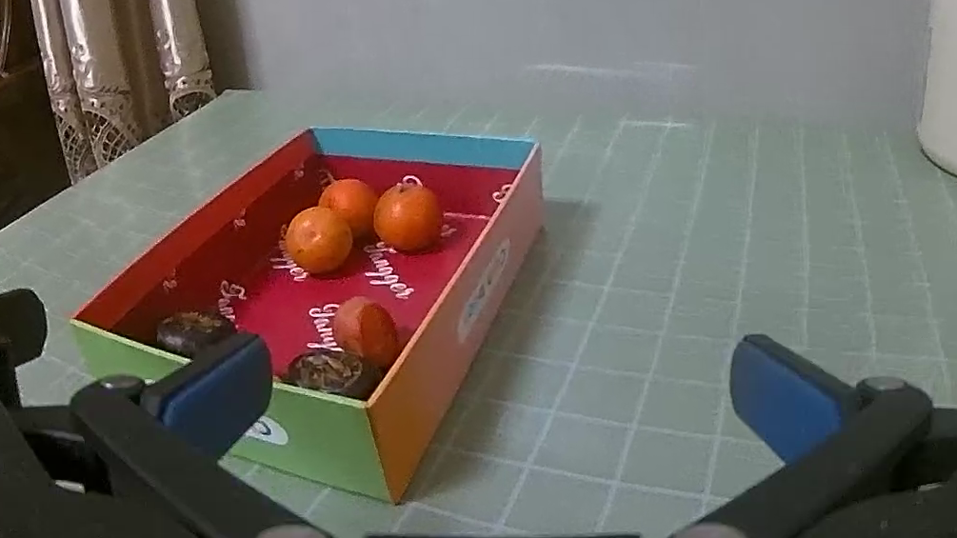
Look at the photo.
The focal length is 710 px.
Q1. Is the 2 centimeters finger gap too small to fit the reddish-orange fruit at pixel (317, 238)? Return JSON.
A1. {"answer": true}

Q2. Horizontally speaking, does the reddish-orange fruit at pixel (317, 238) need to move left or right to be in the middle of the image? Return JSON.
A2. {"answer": "right"}

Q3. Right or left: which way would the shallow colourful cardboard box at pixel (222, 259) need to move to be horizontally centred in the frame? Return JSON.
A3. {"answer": "right"}

